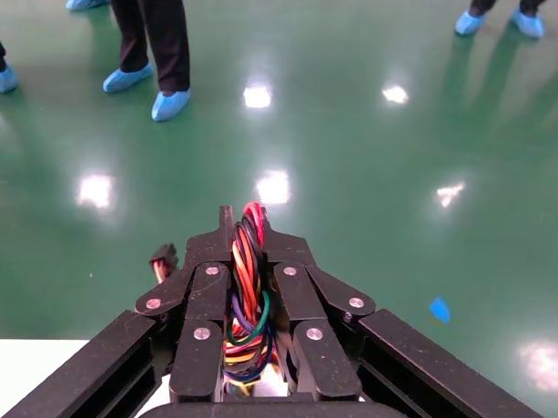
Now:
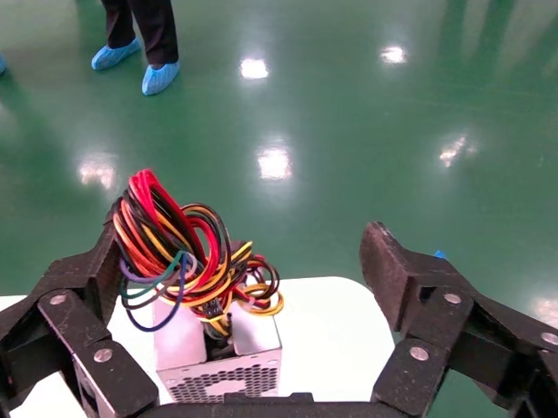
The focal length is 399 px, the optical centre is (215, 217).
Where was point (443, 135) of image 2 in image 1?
[442, 180]
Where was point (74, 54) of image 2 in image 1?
[86, 75]
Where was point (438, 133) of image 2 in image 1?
[437, 177]
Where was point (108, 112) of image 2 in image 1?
[115, 135]
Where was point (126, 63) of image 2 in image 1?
[138, 87]
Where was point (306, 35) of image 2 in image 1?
[313, 72]
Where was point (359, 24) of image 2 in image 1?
[365, 64]
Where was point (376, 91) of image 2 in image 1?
[380, 131]
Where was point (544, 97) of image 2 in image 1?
[543, 149]
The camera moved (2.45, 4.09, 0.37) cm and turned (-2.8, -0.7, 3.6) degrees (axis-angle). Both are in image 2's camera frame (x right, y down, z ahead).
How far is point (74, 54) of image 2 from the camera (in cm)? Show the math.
In image 1: (86, 75)
Lens distortion: small
With the camera's turn undone = (86, 75) rotated by (2.8, 0.7, -3.6) degrees = (80, 62)
Shift in y = 62 − 54 = 8 px, too small to triangulate
Estimated depth ≈ 211.7 cm
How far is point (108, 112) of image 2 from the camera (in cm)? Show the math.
In image 1: (115, 135)
Lens distortion: small
With the camera's turn undone = (115, 135) rotated by (2.8, 0.7, -3.6) degrees = (114, 121)
Shift in y = 121 − 112 = 9 px, too small to triangulate
Estimated depth ≈ 180.1 cm
